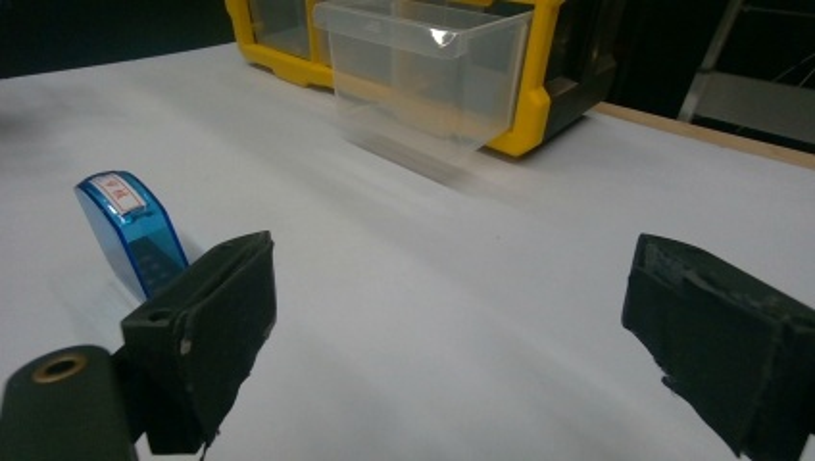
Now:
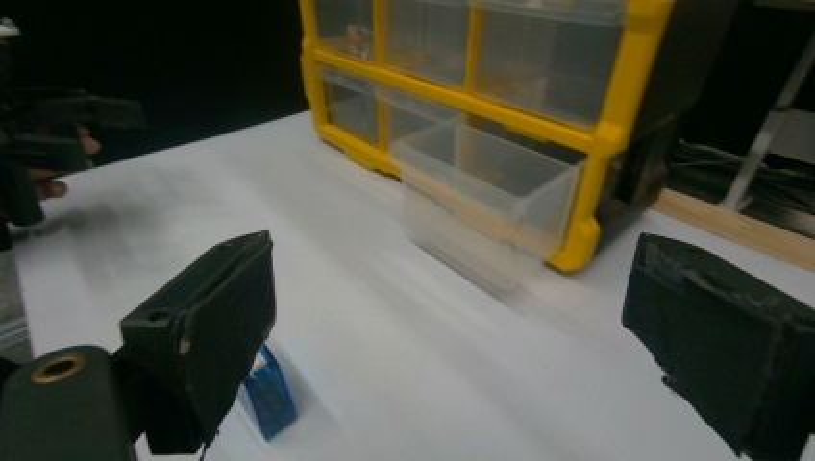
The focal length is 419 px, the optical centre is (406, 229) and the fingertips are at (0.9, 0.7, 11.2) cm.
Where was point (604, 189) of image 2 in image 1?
[552, 57]
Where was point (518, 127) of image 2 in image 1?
out of view
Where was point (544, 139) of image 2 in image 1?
[489, 3]
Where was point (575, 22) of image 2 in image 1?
out of view
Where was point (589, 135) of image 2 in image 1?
out of view
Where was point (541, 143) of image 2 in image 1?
[485, 6]
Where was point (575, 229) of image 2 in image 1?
[524, 100]
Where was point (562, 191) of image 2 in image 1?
[508, 58]
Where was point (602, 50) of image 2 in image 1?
out of view
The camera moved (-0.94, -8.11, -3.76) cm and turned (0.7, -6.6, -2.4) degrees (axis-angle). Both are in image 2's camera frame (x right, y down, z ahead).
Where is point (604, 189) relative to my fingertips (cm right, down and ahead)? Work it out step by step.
Same point in image 1: (552, 57)
Lens distortion: small
With the camera's turn undone = (552, 57) rotated by (-0.7, 6.6, 2.4) degrees = (615, 62)
Shift in y = 62 - 189 = -127 px
Pixels from centre = 62 - 229 = -167 px
Depth = (focal length * move down - pixels from centre * move ahead) / shift = (419 * (-8.11) - (-167) * (-3.76)) / (-127) = (-3398.09 - 627.92) / (-127) = -4026.01 / (-127) = 31.7 cm
Right of the camera = (x - centre x) * depth / focal length = (604 - 406) * 31.7 / 419 = 15.0 cm
Down from the camera = (y - centre y) * depth / focal length = (189 - 229) * 31.7 / 419 = -3.0 cm
From the fingertips = (right, down, depth) - fingertips = (15.0, -3.0, 31.7) - (0.9, 0.7, 11.2) = (14.1, -3.7, 20.5) cm
Between the fingers? no
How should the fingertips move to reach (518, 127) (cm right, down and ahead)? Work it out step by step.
Same point in image 1: out of view, so can't triangulate
Depth by eye: about 32.6 cm
Right of the camera = (x - centre x) * depth / focal length = (518 - 406) * 32.6 / 419 = 8.7 cm
Down from the camera = (y - centre y) * depth / focal length = (127 - 229) * 32.6 / 419 = -7.9 cm
From the fingertips = (right, down, depth) - fingertips = (8.7, -7.9, 32.6) - (0.9, 0.7, 11.2) = (7.8, -8.6, 21.4) cm
Between the fingers? no
